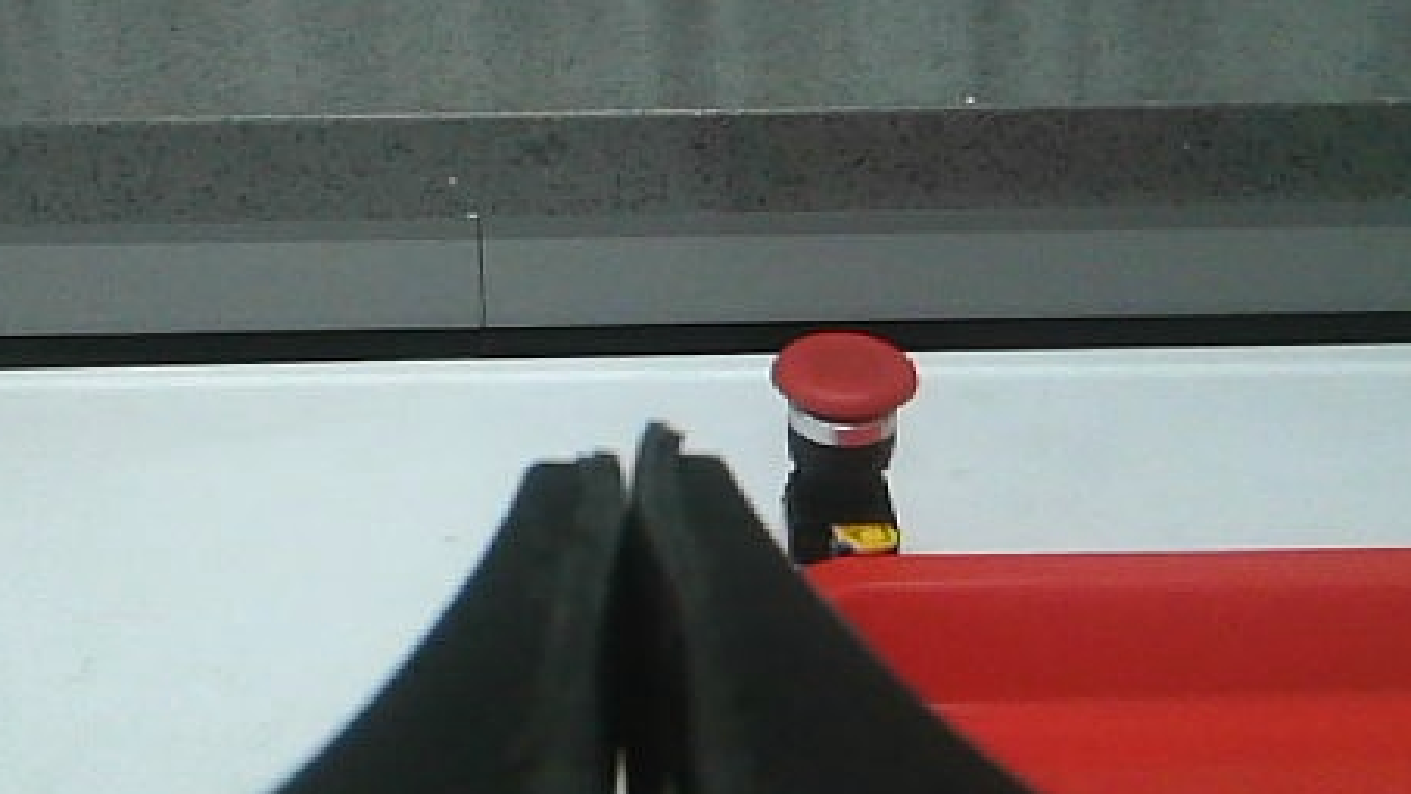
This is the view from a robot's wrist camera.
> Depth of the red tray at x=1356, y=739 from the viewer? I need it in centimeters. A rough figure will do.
38 cm
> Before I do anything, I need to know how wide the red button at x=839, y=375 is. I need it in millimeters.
36 mm
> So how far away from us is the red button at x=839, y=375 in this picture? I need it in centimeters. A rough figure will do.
40 cm
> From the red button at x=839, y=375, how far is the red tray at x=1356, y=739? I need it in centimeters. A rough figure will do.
15 cm
